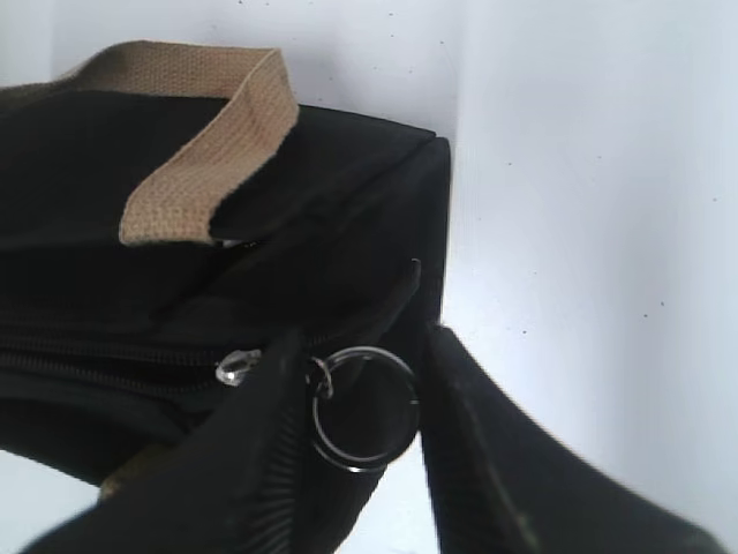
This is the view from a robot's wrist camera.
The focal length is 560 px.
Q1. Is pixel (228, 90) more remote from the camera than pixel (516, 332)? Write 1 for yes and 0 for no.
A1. 0

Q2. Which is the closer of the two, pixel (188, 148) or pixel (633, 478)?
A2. pixel (188, 148)

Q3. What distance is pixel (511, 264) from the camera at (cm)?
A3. 31.0

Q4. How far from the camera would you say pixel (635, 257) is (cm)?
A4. 29.7

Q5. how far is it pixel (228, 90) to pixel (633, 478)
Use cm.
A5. 29.8

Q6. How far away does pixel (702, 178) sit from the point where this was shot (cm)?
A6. 28.5

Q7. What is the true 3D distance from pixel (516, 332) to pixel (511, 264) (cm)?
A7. 3.9

